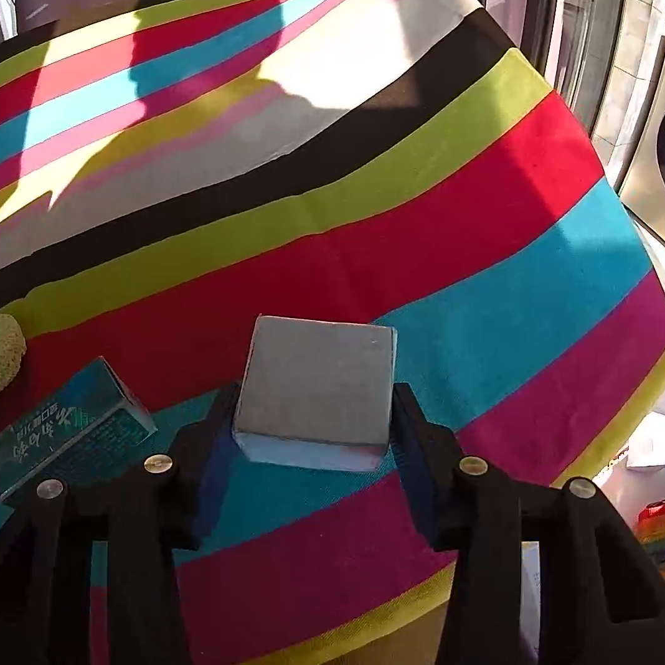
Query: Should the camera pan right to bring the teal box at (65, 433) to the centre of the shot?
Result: No
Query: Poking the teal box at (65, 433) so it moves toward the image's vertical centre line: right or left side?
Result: Left
